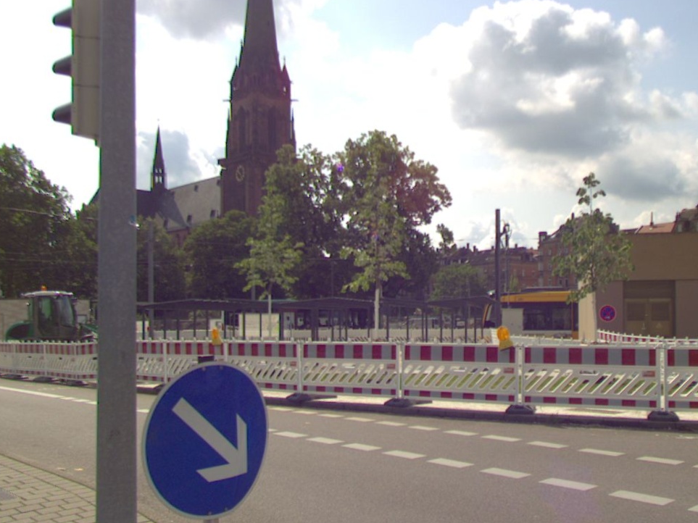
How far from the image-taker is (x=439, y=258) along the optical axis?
76.4 meters

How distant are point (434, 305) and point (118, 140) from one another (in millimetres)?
23610

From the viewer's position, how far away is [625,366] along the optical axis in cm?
1057

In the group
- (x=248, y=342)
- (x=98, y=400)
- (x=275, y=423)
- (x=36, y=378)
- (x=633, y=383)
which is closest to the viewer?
(x=275, y=423)

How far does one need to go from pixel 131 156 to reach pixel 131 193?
0.19 meters

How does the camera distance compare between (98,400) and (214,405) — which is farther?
(98,400)

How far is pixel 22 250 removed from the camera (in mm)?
80651

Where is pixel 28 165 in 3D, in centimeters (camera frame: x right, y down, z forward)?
(-3499, -1016, 8352)

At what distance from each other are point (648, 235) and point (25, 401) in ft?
67.4

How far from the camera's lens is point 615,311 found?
2558 centimetres

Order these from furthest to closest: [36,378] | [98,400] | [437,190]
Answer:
1. [437,190]
2. [36,378]
3. [98,400]

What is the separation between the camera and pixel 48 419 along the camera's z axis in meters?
12.0

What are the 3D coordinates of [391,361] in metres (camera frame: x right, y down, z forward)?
(0.77, 1.68, 12.46)

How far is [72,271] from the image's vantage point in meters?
82.0

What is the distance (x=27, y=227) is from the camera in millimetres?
80949

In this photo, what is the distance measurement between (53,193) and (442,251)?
43.3m

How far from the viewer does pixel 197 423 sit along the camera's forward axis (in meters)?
11.1

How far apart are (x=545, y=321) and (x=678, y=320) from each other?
1354 centimetres

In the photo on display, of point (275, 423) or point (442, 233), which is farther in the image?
point (442, 233)

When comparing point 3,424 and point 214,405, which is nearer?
point 3,424

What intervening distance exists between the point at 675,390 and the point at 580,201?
5.89m

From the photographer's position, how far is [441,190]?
71.0 metres

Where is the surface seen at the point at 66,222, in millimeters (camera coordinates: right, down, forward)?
(-30623, -4090, 82169)
